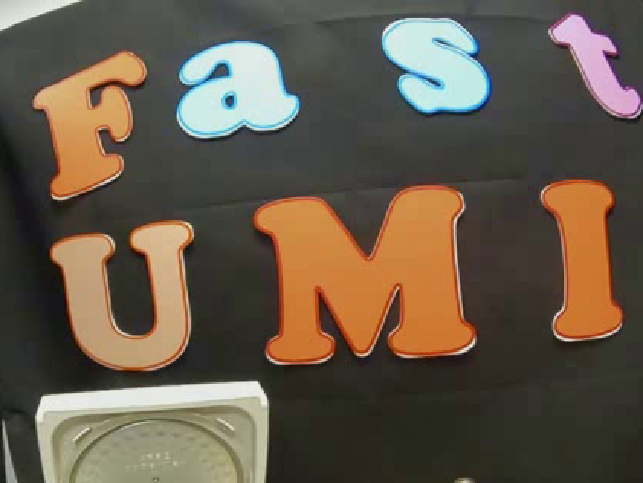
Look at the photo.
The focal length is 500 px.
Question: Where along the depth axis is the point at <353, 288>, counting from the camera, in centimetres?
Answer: Around 80.6 centimetres.

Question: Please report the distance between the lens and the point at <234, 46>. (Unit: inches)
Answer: 35.6 inches.

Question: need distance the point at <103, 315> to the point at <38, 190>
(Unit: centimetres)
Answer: Around 35.0 centimetres.

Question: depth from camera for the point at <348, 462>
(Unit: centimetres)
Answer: Looks like 78.3 centimetres.

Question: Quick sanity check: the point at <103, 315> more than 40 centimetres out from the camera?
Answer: yes

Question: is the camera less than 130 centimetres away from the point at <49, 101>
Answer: yes

